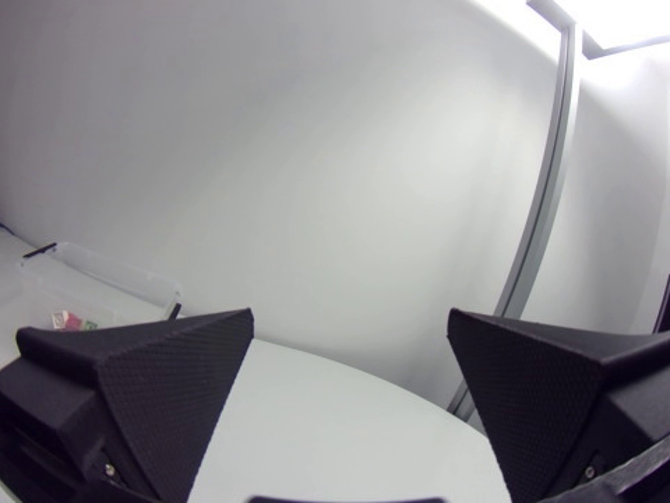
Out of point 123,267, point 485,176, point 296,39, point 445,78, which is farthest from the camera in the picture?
point 485,176

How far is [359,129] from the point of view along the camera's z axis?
0.772 m

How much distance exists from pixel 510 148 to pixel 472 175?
176 millimetres

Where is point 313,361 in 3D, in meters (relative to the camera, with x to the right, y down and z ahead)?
(-0.059, 0.290, 0.806)

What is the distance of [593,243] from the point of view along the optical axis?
980 mm

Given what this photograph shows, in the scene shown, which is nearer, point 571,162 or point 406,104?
point 406,104

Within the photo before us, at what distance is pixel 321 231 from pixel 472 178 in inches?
18.13

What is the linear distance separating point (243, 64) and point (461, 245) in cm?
78.6

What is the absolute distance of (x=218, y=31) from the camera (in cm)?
66.2

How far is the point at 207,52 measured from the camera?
0.671 metres

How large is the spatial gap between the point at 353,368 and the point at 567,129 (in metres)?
0.844

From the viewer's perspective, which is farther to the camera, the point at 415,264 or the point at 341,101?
the point at 415,264

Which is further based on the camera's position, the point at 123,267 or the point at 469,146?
the point at 469,146

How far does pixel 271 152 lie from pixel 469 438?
841mm

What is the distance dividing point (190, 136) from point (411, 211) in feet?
2.020

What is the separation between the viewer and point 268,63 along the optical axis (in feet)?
2.311

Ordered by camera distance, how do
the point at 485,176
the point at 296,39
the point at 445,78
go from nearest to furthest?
the point at 296,39 < the point at 445,78 < the point at 485,176

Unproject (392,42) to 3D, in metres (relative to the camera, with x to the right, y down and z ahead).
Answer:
(0.154, -0.579, 0.735)

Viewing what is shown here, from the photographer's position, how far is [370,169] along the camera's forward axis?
0.796 meters

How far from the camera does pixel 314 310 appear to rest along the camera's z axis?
33.29 inches

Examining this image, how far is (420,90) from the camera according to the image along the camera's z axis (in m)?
0.773

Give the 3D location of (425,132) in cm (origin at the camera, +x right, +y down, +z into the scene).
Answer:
(24.3, -32.5, 79.8)

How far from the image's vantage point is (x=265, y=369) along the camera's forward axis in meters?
0.689
